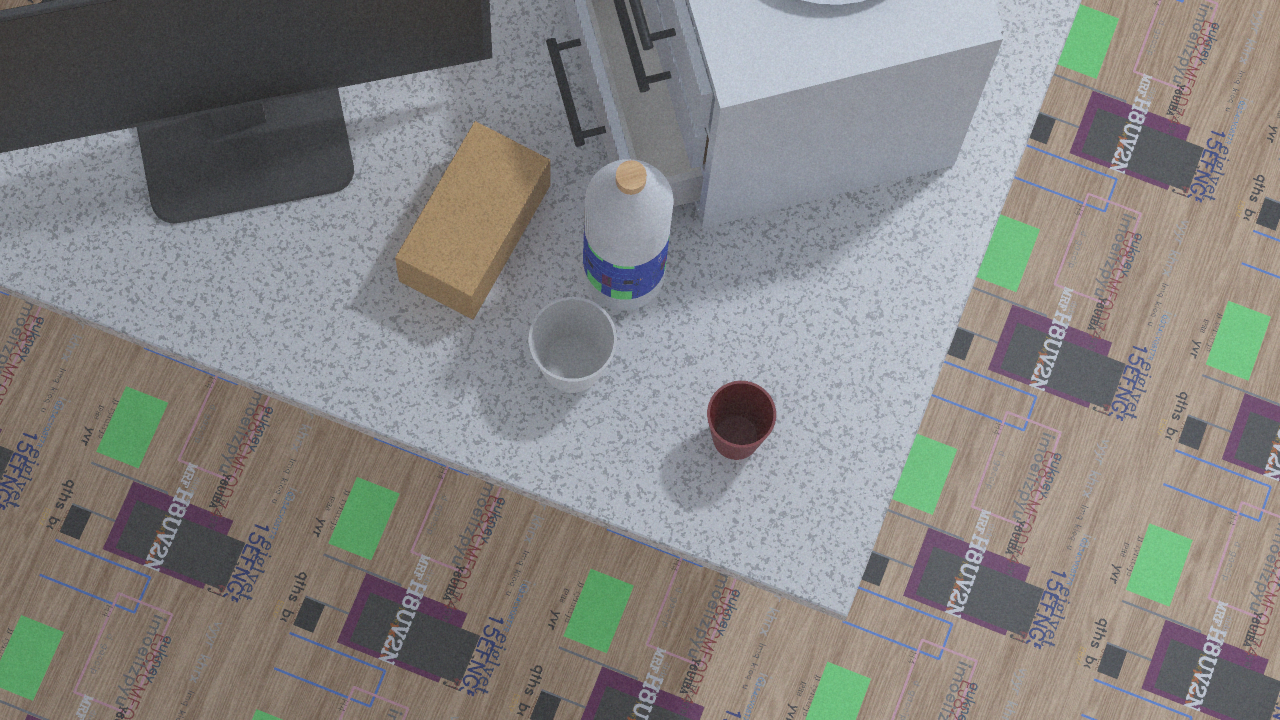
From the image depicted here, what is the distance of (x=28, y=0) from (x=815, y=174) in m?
1.494

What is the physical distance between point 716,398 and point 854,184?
0.305m

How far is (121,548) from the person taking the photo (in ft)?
13.062

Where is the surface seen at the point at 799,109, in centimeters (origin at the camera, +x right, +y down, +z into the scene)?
(15.6, -24.5, 294.2)

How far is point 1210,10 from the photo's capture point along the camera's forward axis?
4235 mm

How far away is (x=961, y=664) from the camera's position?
3.971 metres

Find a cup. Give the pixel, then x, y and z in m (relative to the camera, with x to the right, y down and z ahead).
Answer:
(572,342), at (-0.071, -0.019, 3.186)

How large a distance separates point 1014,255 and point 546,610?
809mm

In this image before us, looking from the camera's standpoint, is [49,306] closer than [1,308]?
Yes

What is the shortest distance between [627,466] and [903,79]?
51.8 cm

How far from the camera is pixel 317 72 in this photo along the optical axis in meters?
3.105

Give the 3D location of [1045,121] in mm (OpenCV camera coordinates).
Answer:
(564, -332, 4183)

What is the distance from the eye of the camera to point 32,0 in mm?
4188

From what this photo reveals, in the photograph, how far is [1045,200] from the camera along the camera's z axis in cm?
415.1

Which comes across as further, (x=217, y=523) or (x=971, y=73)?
(x=217, y=523)

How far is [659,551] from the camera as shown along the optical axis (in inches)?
157.52

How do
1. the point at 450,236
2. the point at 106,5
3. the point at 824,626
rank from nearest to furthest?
1. the point at 106,5
2. the point at 450,236
3. the point at 824,626

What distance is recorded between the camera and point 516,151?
3.156 meters
